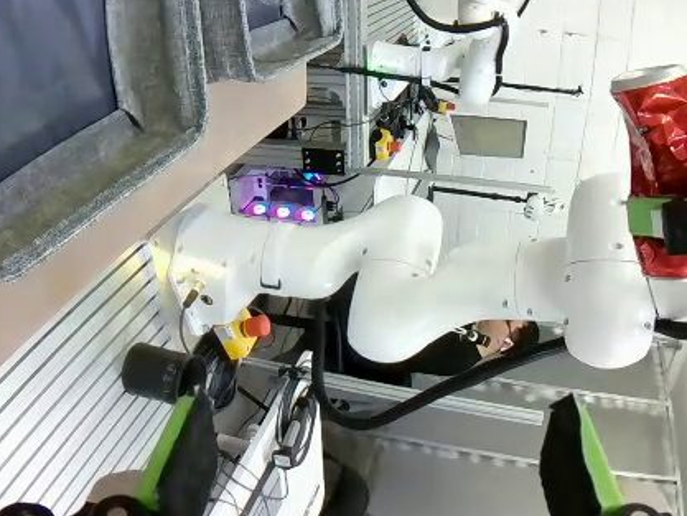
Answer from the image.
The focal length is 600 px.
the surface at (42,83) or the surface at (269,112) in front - The surface at (42,83)
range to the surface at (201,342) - 1.0m
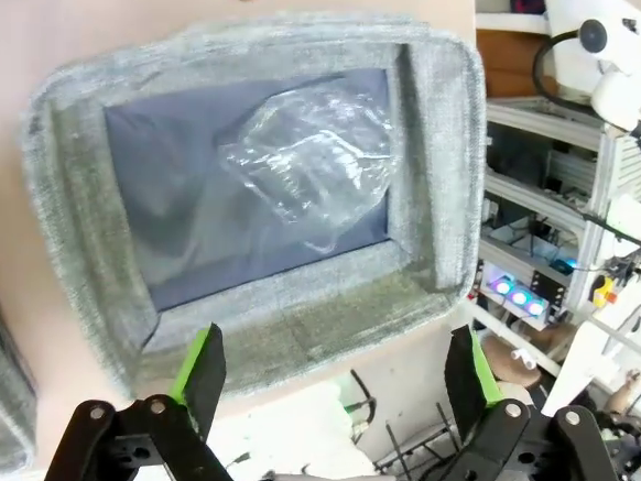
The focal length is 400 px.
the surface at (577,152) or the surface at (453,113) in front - The surface at (453,113)
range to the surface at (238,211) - 0.3m
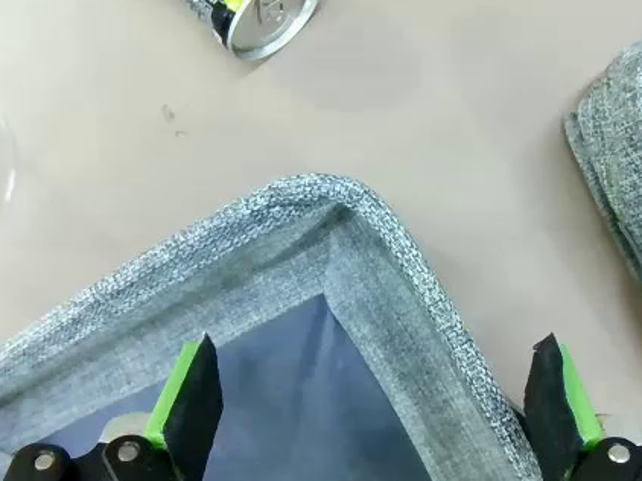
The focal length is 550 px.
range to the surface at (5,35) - 0.3m
